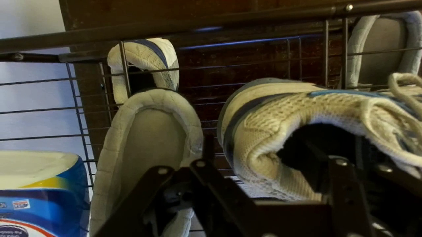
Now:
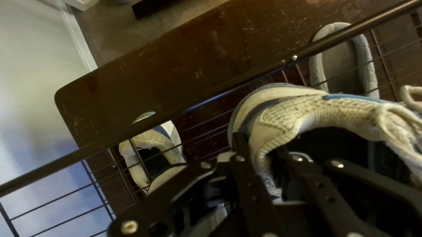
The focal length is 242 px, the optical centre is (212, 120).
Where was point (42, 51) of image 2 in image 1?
out of view
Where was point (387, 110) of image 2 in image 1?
moved
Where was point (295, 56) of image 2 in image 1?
[350, 7]
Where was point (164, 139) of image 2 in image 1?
[161, 65]
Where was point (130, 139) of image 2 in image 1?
[120, 44]
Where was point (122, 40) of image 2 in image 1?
out of view
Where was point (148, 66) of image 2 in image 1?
out of view
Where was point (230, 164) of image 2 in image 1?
on the gripper
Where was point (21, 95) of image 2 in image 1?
out of view
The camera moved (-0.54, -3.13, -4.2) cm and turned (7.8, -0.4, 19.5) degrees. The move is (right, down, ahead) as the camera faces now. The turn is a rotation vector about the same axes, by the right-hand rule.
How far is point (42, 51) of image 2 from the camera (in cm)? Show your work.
Match in image 1: out of view, so can't triangulate
Depth by eye ≈ 103.3 cm
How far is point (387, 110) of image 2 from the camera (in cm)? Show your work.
Match in image 1: it moved, so can't triangulate
Depth by eye ≈ 14.4 cm
